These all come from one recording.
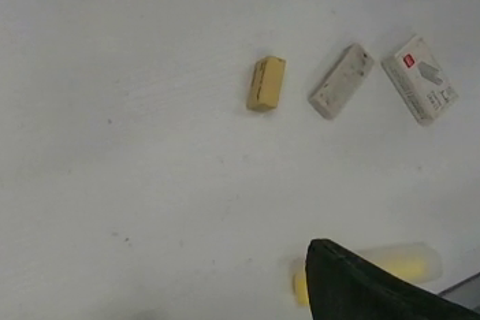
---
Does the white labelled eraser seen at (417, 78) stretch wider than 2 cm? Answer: yes
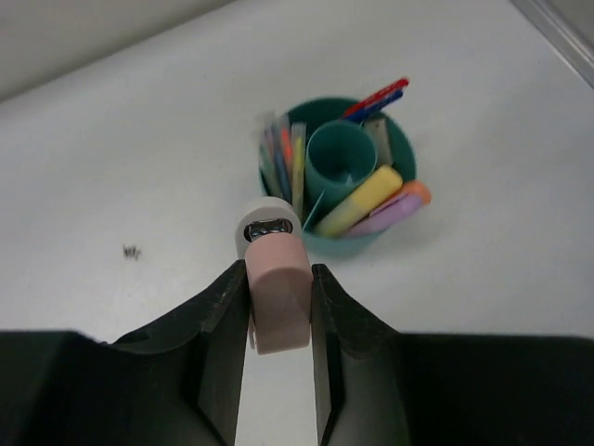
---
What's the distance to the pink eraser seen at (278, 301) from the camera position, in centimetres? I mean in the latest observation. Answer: Approximately 12.1 cm.
